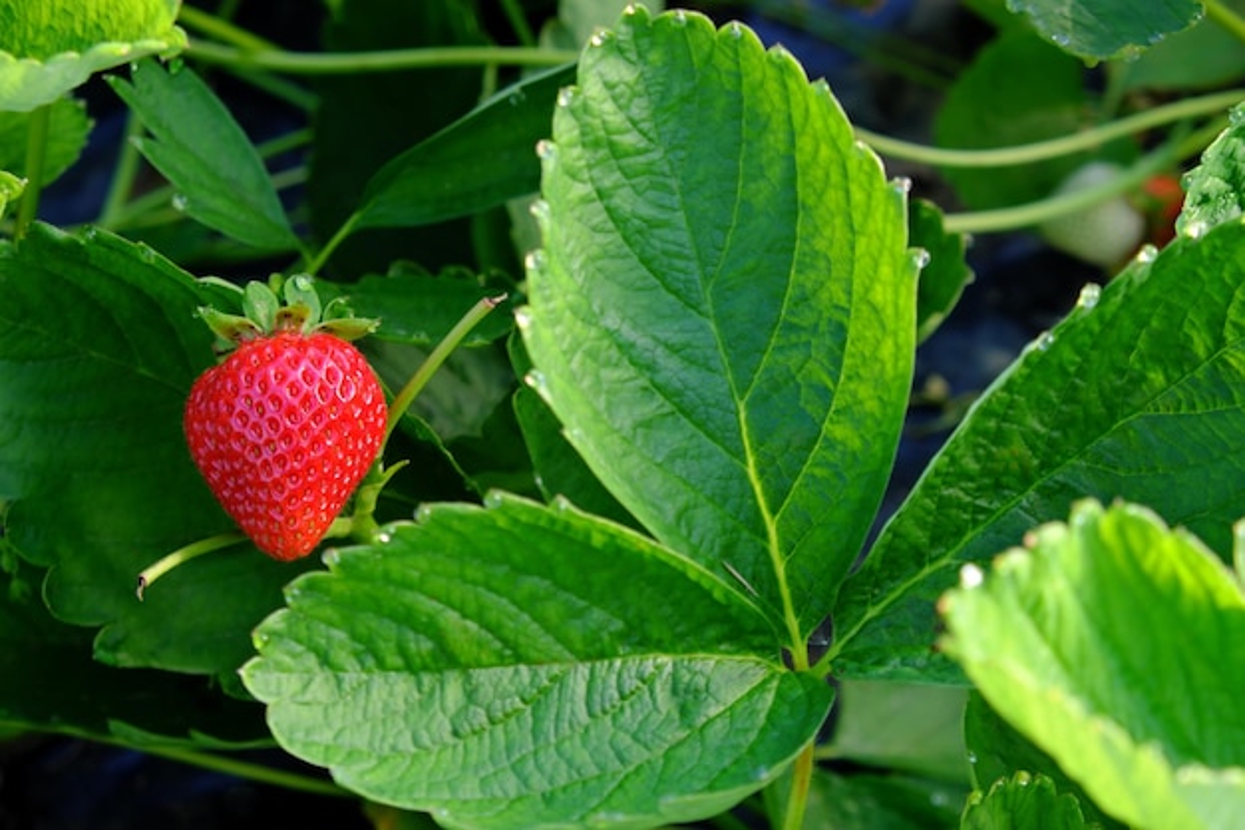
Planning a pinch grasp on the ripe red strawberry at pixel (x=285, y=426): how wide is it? 1.1 inches
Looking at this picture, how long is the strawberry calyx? 1.0 inches
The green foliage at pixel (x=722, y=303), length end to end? 3.6 inches
